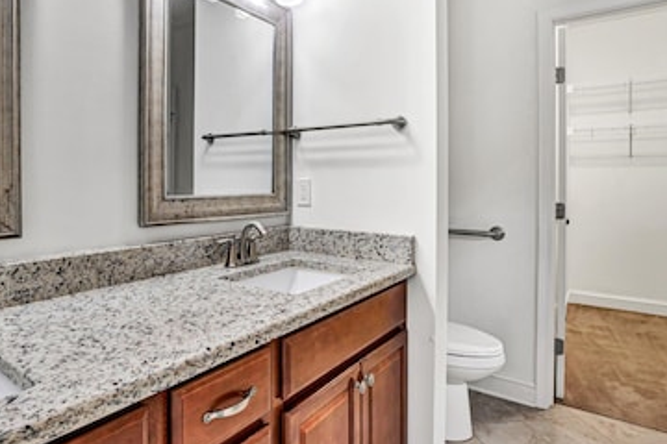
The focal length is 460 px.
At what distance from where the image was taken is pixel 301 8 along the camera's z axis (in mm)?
1848

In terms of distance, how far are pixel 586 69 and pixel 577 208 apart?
120 cm

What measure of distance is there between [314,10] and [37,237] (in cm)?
136

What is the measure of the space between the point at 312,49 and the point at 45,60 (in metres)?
1.06

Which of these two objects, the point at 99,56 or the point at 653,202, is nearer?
the point at 99,56

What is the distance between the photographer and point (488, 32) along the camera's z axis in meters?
2.57

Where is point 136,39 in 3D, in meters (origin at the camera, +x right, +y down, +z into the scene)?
(-0.59, -0.55, 1.25)

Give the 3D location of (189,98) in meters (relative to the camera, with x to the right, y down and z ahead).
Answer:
(-0.49, -0.42, 1.46)

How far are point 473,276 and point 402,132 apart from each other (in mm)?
1300

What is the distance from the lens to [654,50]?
3908 millimetres

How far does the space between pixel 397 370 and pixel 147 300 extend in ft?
2.91

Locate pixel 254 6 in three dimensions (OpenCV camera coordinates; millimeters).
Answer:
(-313, -834, 1676)

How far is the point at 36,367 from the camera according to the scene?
2.21 ft

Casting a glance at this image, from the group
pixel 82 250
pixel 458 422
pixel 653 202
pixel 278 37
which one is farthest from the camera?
pixel 653 202

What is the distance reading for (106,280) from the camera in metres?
1.18

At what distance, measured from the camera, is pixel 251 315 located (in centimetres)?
100

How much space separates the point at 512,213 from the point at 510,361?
780mm

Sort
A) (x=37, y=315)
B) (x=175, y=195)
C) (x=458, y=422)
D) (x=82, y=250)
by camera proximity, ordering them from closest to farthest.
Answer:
(x=37, y=315)
(x=82, y=250)
(x=175, y=195)
(x=458, y=422)

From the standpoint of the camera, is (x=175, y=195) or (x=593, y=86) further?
(x=593, y=86)

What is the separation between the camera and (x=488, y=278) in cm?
264

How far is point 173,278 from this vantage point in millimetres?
1333

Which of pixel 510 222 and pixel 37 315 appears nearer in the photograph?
pixel 37 315

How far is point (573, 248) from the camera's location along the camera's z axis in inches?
174
